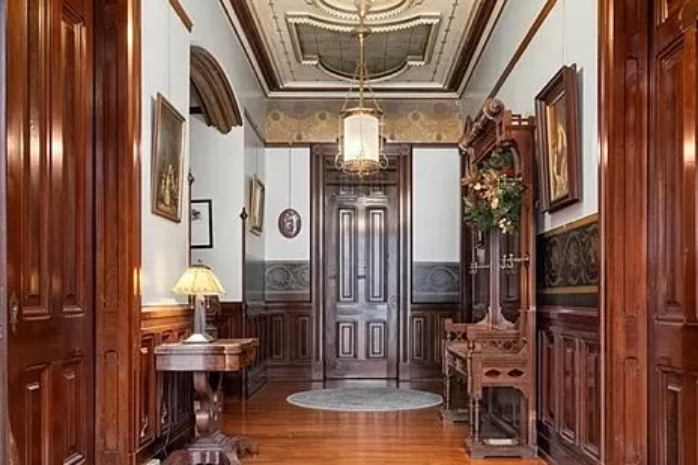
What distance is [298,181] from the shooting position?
29.1 feet

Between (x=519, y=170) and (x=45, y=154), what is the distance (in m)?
3.09

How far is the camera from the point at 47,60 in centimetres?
321

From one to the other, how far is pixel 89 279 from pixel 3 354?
0.87 m

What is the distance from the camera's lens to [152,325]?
3.99 meters

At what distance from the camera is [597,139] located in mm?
3611

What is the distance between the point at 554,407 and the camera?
4333 millimetres

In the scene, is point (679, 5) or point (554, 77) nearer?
point (679, 5)

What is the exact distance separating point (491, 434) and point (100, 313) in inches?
119

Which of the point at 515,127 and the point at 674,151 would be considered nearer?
the point at 674,151

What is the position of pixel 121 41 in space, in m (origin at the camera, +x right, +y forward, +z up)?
(-1.18, 3.76, 0.97)

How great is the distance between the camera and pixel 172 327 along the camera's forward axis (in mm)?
4323

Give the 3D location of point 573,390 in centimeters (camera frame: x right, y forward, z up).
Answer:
(135, 396, -95)

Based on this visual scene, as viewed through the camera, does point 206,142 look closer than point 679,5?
No

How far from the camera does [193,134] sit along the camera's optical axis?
713 centimetres

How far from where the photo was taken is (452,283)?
344 inches

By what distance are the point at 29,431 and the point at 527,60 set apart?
4335mm

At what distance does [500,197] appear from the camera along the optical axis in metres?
4.86

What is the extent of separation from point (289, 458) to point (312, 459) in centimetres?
16

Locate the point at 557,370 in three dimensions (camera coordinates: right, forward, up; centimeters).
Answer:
(134, 428, -90)

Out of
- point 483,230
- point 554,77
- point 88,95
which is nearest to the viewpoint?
point 88,95

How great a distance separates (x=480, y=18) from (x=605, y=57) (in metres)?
3.26

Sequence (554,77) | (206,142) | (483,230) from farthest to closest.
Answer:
(206,142)
(483,230)
(554,77)
